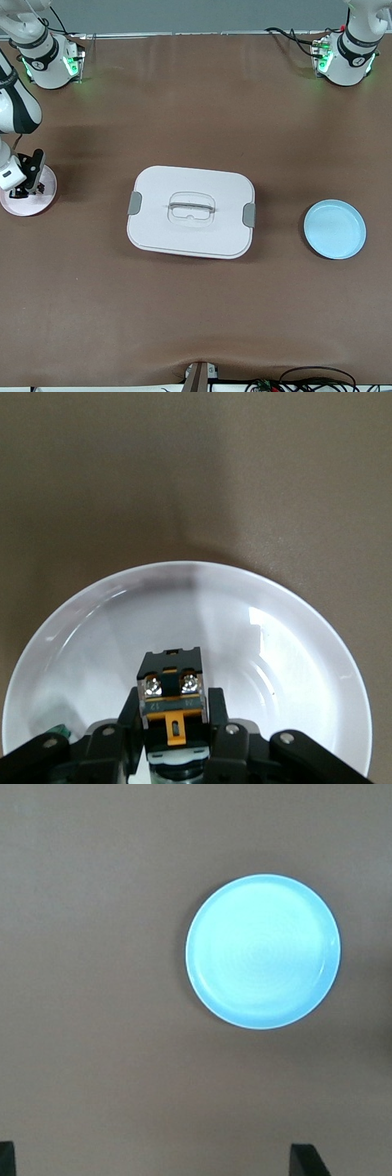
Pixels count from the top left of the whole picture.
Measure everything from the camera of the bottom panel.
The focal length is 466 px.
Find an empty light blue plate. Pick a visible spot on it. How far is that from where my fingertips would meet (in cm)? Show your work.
Where the fingertips would meet: pixel (152, 1170), depth ≈ 16.4 cm
Empty light blue plate: pixel (264, 951), depth ≈ 56.9 cm
Ahead = object depth − fingertip depth = 56.9 − 16.4 = 40.5 cm
Right of the fingertips ≈ 11.2 cm
Down from the fingertips ≈ -11.5 cm
Total distance = √(ahead² + right² + down²) = √(40.5² + 11.2² + (-11.5)²) = 43.6 cm
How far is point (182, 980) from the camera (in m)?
0.580
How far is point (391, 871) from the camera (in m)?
0.560
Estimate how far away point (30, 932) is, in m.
0.568
